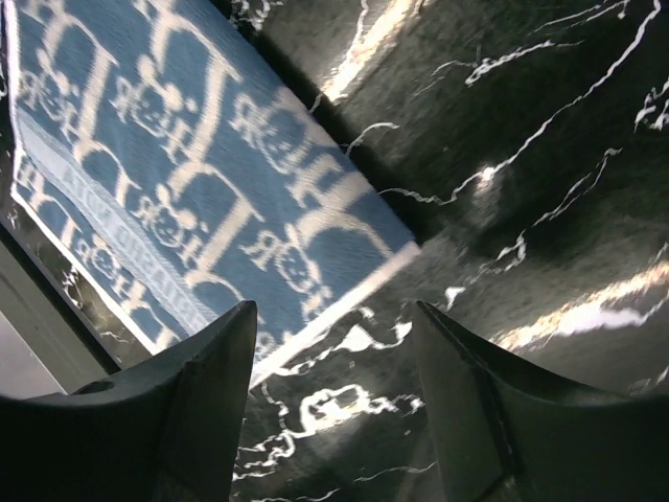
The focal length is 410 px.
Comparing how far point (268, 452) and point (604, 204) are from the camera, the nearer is point (604, 204).
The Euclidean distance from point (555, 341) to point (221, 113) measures 17.8 centimeters.
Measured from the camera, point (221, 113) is 19.2 centimeters away.
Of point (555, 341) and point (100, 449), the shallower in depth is point (100, 449).
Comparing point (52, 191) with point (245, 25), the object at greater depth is point (52, 191).
